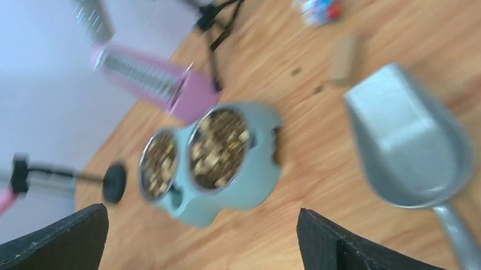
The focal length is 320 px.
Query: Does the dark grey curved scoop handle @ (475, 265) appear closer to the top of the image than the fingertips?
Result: No
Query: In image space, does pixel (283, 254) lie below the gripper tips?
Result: Yes
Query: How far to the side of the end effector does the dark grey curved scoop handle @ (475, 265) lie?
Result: Right: 18.7 cm
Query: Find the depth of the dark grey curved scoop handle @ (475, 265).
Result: 22.1 cm
